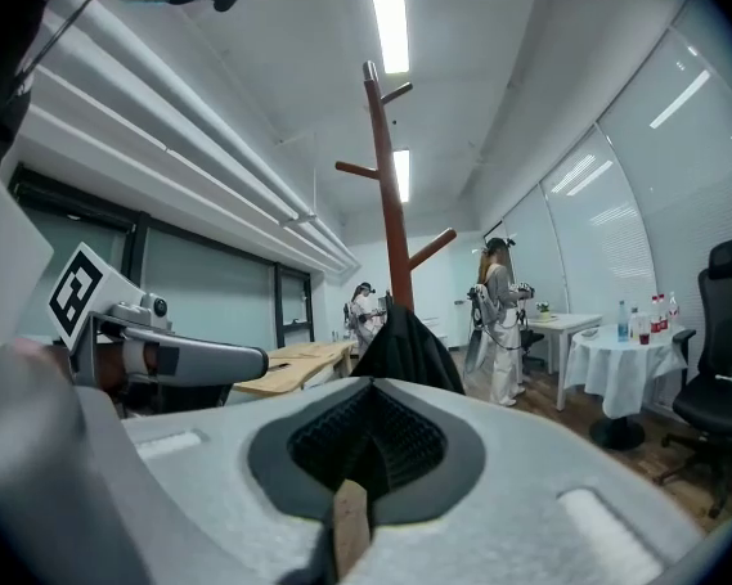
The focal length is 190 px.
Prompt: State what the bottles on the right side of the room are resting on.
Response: The bottles are on a round table covered with a light cloth.

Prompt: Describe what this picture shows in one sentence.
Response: A wide-angle view from a gripper shows a wooden coat stand with dark fabric on it in a bright room, with tables, an office chair, and two people wearing equipment in the background.

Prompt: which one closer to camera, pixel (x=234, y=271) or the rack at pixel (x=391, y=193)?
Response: the rack at pixel (x=391, y=193)

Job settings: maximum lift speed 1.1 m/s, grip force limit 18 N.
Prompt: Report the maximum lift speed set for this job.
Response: The maximum lift speed is 1.1 m/s.

